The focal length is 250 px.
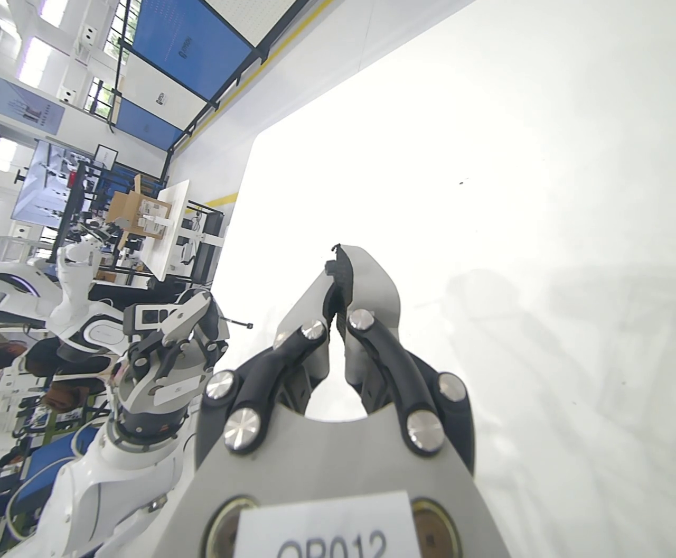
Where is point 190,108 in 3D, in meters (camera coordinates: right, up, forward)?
(-2.126, 2.229, 3.306)

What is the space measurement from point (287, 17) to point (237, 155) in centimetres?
121.9

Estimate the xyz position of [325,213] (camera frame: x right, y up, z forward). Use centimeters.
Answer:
(-2.3, 8.2, 36.5)

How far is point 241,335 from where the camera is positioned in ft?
1.482

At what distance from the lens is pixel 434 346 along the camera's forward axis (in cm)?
22.3

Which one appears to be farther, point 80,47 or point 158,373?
point 80,47

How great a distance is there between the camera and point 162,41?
2423 mm

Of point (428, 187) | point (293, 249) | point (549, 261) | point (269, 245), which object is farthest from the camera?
point (269, 245)

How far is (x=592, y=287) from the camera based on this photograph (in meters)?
0.164

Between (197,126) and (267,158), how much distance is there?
4.116 metres

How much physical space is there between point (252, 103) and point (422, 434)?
294.3cm

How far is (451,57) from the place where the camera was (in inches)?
10.68

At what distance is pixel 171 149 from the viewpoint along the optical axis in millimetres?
4265

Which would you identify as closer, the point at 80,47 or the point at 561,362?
the point at 561,362

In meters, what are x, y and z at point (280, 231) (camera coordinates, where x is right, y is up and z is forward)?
(-0.111, 0.066, 0.436)

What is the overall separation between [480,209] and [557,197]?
5.3cm

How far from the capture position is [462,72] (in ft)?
0.847

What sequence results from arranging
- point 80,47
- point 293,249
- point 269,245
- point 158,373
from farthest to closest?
point 80,47, point 269,245, point 293,249, point 158,373

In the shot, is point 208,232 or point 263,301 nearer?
point 263,301

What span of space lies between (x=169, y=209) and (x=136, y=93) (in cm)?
325.5

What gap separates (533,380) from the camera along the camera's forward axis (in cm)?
17.4

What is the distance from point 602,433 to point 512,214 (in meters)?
0.160

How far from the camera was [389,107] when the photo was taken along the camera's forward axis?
32.2 centimetres
